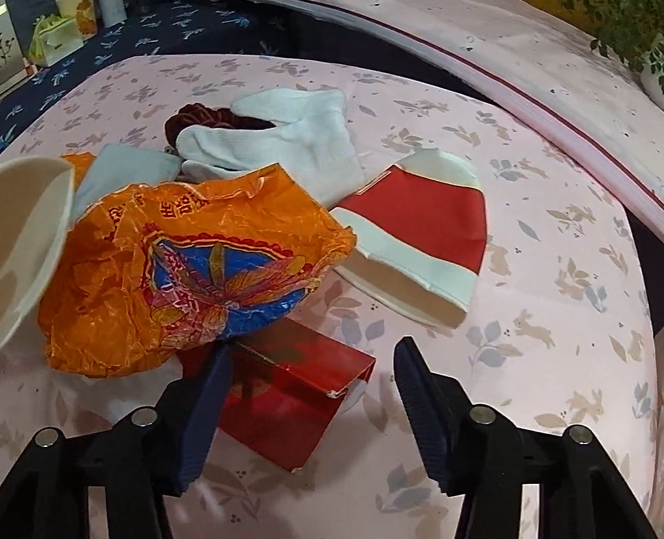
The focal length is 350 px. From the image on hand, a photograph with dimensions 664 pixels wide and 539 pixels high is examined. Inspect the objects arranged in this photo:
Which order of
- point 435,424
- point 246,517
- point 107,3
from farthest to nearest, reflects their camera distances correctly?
point 107,3, point 246,517, point 435,424

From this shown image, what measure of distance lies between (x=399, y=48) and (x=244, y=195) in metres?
0.32

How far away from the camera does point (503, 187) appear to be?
0.24 metres

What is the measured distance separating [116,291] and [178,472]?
0.234 ft

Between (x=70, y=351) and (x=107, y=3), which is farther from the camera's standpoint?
(x=107, y=3)

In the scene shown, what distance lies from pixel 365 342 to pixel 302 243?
0.06 metres

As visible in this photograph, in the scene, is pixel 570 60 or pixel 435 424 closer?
pixel 435 424

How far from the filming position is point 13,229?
3.05 inches

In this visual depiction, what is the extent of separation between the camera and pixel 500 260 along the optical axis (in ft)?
0.66

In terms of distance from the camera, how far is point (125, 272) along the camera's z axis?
10.9 cm

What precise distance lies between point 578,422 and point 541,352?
47 millimetres

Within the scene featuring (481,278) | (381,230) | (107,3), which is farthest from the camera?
(107,3)

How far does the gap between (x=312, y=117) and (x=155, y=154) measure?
0.336 ft

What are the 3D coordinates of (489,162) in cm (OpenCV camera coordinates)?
(12.7, -8.4, 25.3)

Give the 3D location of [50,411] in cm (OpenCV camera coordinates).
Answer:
(-15.1, 7.9, 13.3)

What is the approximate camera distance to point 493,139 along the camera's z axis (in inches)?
10.73

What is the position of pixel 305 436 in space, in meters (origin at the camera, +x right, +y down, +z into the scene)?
(-0.011, 0.073, 0.141)

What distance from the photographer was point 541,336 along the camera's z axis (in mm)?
173

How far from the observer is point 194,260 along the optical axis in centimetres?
12.4

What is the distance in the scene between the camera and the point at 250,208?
157 millimetres

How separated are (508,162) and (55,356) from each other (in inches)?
12.39

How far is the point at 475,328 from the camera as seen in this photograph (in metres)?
0.17

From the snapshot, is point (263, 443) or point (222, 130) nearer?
point (263, 443)
